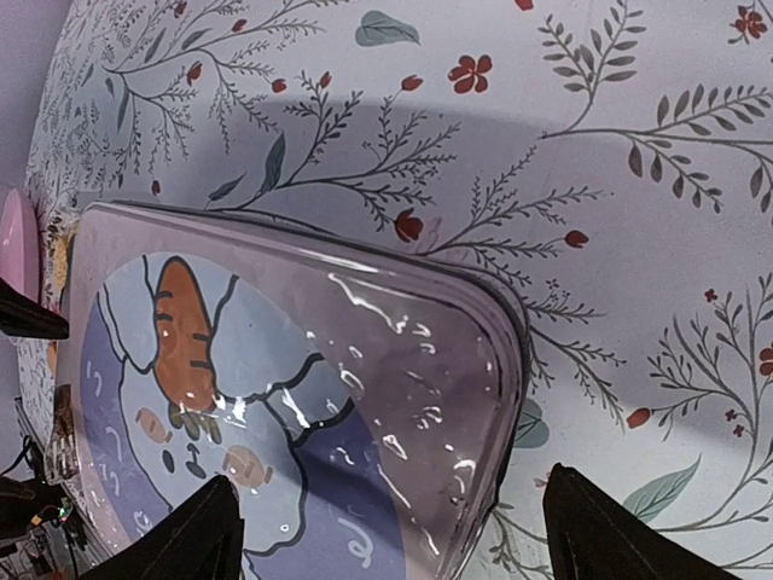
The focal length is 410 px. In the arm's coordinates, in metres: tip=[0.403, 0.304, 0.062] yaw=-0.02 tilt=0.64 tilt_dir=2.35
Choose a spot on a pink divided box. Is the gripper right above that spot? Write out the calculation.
Pink divided box: at (339, 375)
Going straight down, the gripper lands at: (393, 498)
Gap right in the image ~ -0.007 m
Gap up in the image ~ 0.034 m
Image right, in the arm's axes = (cos(yaw), sin(yaw)) = (cos(-0.02), sin(-0.02)) = (1.000, -0.020)
Image up, in the arm's axes = (-sin(yaw), cos(yaw)) = (0.020, 1.000)
Move = gap right * image right + gap up * image up = -0.007 * (1.000, -0.020) + 0.034 * (0.020, 1.000) = (-0.006, 0.034) m
Goal = tip + move = (0.403, 0.304) + (-0.006, 0.034) = (0.397, 0.338) m
Length of the move = sqrt((-0.006)**2 + 0.034**2) = 0.035 m
Lined up (within 0.02 m)? 0.035 >= 0.02, so no
